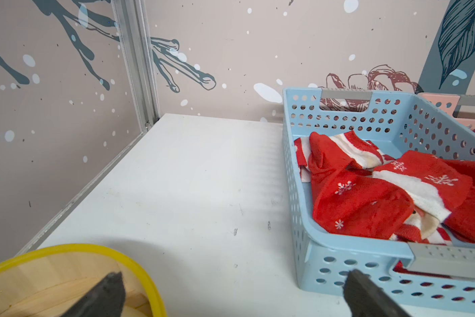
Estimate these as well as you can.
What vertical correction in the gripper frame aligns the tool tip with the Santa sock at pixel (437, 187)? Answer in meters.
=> 0.043m down
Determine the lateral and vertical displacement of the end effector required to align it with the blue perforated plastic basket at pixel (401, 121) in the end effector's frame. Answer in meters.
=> 0.285m right and 0.041m down
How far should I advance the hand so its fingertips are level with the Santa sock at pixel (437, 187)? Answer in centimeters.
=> 12.3cm
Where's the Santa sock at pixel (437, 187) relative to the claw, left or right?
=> Right
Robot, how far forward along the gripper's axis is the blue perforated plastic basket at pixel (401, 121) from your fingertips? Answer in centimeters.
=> 29.6cm
